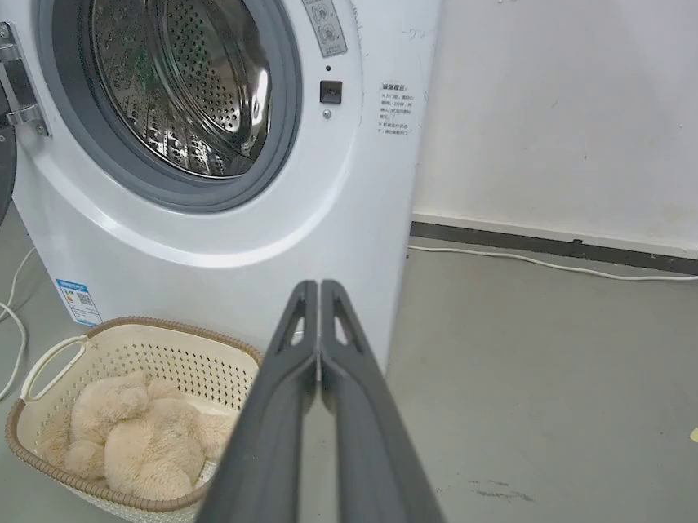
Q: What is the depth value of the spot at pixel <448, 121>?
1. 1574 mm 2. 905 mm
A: 2. 905 mm
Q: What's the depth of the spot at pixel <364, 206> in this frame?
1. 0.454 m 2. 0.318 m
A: 1. 0.454 m
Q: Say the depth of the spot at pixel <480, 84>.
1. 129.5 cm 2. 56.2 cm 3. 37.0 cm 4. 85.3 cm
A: 4. 85.3 cm
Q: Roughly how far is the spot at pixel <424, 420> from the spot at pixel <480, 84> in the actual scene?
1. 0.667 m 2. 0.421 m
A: 1. 0.667 m
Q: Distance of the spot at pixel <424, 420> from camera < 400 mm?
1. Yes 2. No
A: 2. No
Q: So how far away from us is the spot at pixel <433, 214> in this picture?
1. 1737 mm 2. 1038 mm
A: 2. 1038 mm
